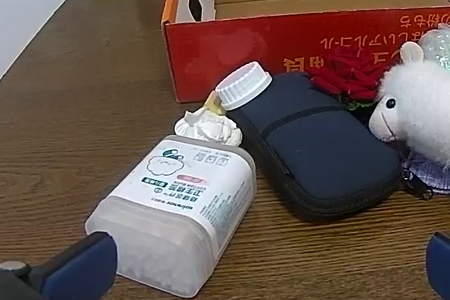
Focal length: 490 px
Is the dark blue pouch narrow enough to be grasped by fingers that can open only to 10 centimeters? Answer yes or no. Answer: yes
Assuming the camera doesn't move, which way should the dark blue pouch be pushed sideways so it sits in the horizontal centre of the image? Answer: left
